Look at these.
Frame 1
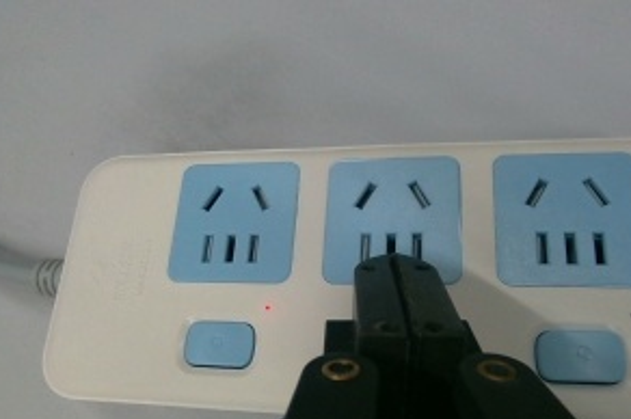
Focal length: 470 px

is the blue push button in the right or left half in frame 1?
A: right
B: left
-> A
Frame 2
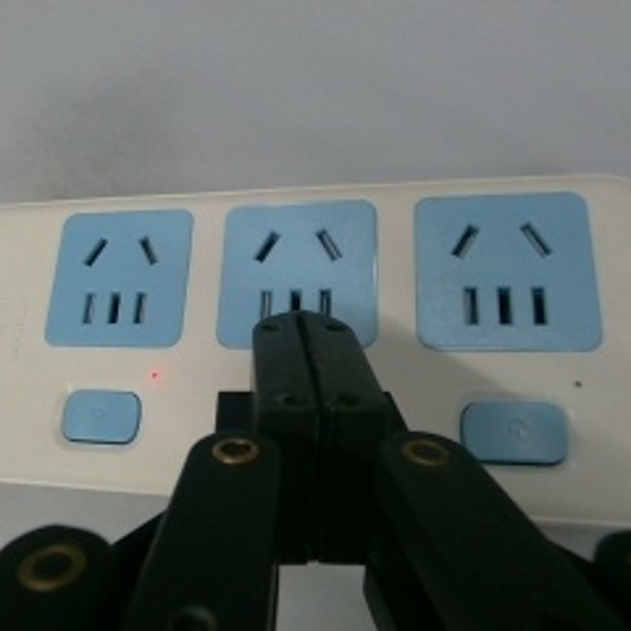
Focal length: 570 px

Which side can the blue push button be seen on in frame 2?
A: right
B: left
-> B
